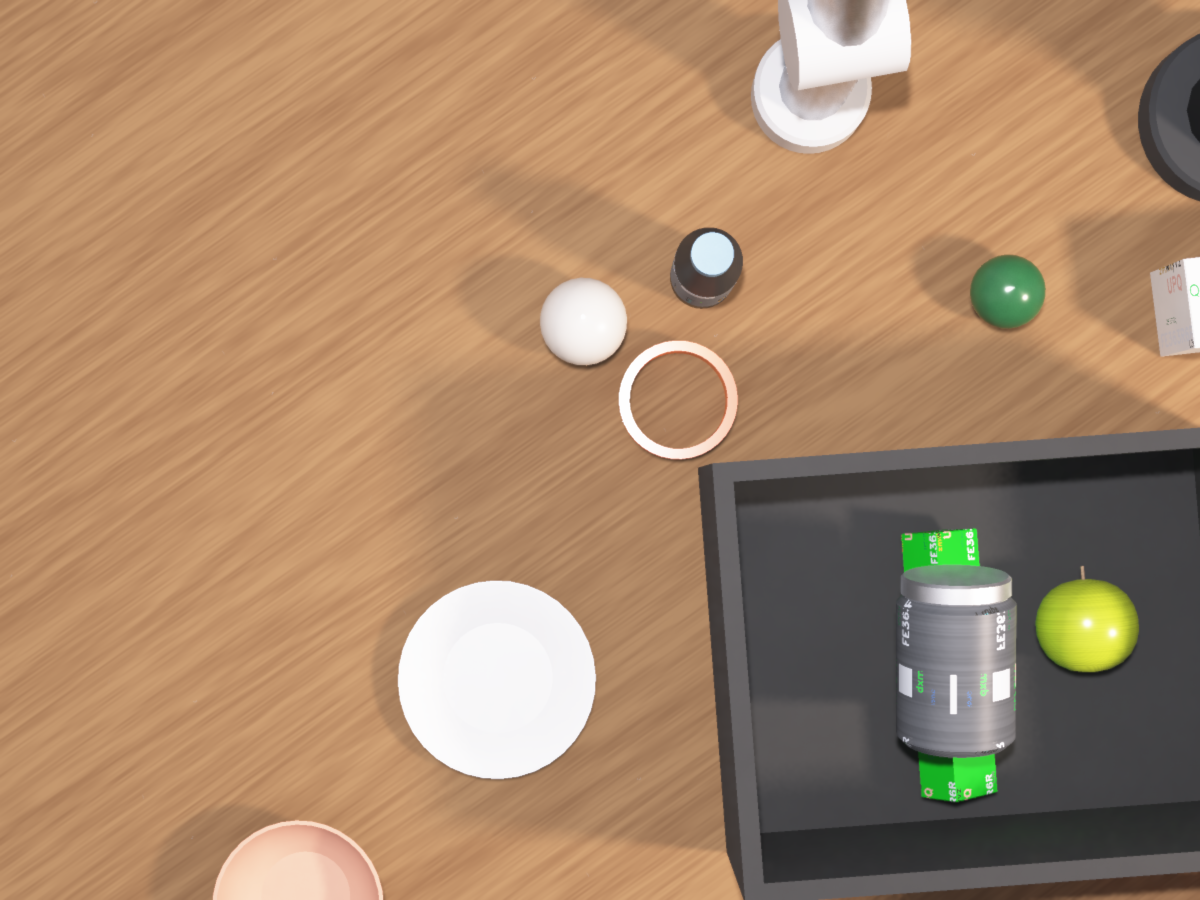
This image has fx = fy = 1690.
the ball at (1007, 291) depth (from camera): 1.27 metres
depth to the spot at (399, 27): 1.33 metres
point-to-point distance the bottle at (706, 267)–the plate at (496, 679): 0.36 metres
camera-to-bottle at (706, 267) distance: 1.20 metres
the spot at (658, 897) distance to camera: 1.31 metres
